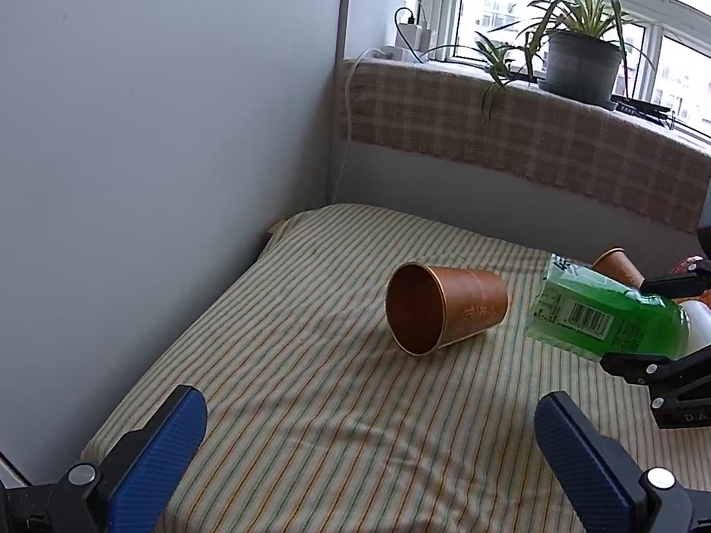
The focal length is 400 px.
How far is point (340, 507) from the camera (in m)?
0.197
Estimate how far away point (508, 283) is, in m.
0.407
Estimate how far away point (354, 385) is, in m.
0.274
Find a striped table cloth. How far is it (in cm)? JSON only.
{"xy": [366, 453], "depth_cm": 22.9}
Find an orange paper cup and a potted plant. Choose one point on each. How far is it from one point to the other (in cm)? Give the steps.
Orange paper cup: at (447, 307), depth ≈ 27.0 cm
Potted plant: at (583, 58), depth ≈ 49.7 cm
Gap in the image plane ≈ 47.2 cm
Depth gap = 49.7 - 27.0 = 22.7 cm
Straight-line distance = √(gap in the image plane² + depth gap²) = √(47.2² + 22.7²) = 52.4 cm
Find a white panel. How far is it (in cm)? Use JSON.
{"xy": [75, 129], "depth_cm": 21.5}
